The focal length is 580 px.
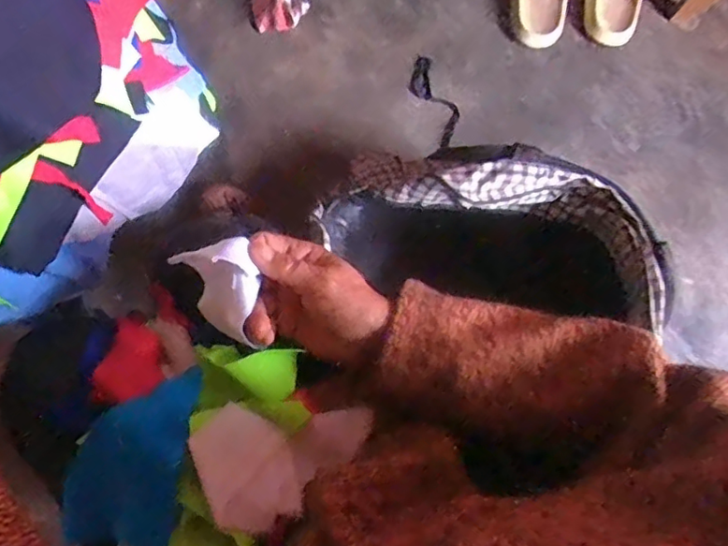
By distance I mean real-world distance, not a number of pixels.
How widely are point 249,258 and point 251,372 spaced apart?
78mm

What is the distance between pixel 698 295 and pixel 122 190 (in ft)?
2.902

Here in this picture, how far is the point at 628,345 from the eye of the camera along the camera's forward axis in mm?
404

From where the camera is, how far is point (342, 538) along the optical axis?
0.324m

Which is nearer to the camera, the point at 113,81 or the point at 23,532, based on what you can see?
the point at 23,532

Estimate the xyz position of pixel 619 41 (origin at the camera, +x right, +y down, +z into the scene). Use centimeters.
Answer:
(40.4, -37.4, 107.1)

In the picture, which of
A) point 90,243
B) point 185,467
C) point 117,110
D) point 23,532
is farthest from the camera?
point 90,243

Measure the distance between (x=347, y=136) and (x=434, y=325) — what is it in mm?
647

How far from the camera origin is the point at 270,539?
36.7 cm

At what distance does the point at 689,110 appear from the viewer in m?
1.056

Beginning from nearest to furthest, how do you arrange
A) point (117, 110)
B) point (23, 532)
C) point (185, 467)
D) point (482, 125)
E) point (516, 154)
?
point (23, 532)
point (185, 467)
point (117, 110)
point (516, 154)
point (482, 125)

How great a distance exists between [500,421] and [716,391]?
12.2 cm

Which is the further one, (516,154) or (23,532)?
(516,154)

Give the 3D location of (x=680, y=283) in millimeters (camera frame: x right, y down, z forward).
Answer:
(473, 20, 995)

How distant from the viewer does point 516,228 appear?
837 millimetres

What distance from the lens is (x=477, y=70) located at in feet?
3.373

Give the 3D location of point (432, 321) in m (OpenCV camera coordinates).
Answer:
(0.043, 0.034, 0.405)

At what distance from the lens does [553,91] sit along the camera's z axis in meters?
1.049

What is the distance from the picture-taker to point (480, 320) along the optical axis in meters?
0.420

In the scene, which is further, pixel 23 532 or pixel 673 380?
pixel 673 380

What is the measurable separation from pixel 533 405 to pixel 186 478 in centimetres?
23.0

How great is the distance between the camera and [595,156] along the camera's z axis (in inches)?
40.70

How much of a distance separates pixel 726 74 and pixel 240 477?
1.064 m
